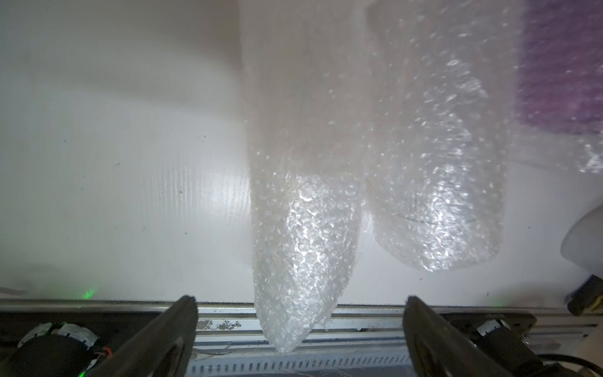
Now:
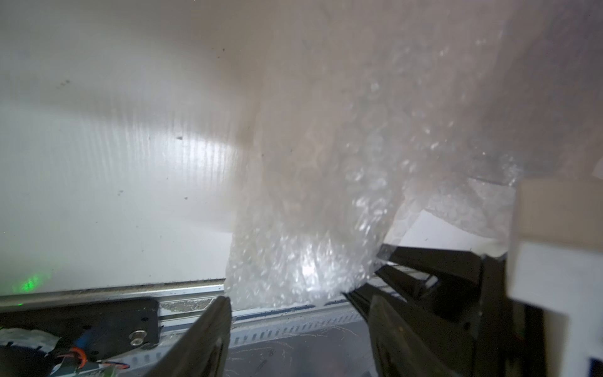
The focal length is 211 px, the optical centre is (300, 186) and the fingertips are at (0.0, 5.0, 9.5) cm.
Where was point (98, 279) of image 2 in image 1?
[128, 293]
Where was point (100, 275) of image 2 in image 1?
[128, 290]
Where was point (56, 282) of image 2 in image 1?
[101, 293]
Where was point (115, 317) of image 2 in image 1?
[136, 325]
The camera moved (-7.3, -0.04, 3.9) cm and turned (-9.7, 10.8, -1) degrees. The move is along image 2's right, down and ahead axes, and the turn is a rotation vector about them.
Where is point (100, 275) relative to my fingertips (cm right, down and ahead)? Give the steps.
Same point in image 1: (128, 290)
Lens distortion: small
With the camera's turn undone = (128, 290) rotated by (9.7, -10.8, 1) degrees = (64, 260)
Disparity in x = 64 - 100 = -36 px
Pixels from centre = 64 - 300 = -236 px
Depth = (focal length * move right - pixels from centre * move ahead) / disparity = (211 * (-7.3) - (-236) * 3.9) / (-36) = (-1540.3 - (-920.4)) / (-36) = -619.9 / (-36) = 17.2 cm
Right of the camera ~ -16.4 cm
Down from the camera ~ 6.8 cm
From the fingertips = (right, down, depth) - fingertips = (-16.4, 6.8, 17.2) - (0.0, 5.0, 9.5) = (-16.4, 1.8, 7.7) cm
Would closing now pinch that exact spot? no
